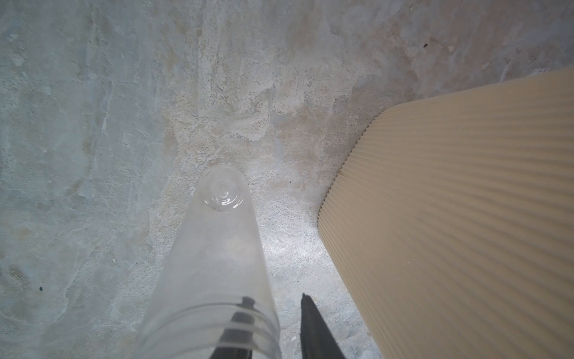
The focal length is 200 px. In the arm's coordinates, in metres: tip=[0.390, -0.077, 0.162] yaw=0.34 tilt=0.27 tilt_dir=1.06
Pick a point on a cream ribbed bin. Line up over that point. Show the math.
Cream ribbed bin: at (465, 217)
Spot straight below the gripper: (252, 197)
Offset right in the image: about 0.097 m
Offset up in the image: about 0.032 m, after correcting for the viewing angle (in raw pixels, the point is below the landing spot)
Image right, in the arm's axes = (cos(yaw), sin(yaw)) = (cos(0.34), sin(0.34)) = (0.943, 0.333)
Image up, in the arm's axes = (-sin(yaw), cos(yaw)) = (-0.333, 0.943)
Move = offset right * image right + offset up * image up = 0.097 * (0.943, 0.333) + 0.032 * (-0.333, 0.943) = (0.081, 0.062) m
Goal = tip + move = (0.390, -0.077) + (0.081, 0.062) = (0.471, -0.015) m
Length of the move = sqrt(0.081^2 + 0.062^2) = 0.102 m
Already lined up (within 0.02 m)? 0.102 >= 0.02, so no
